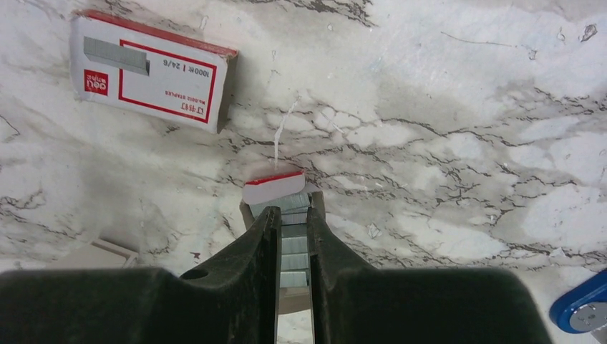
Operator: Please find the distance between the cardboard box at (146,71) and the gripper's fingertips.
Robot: 93 mm
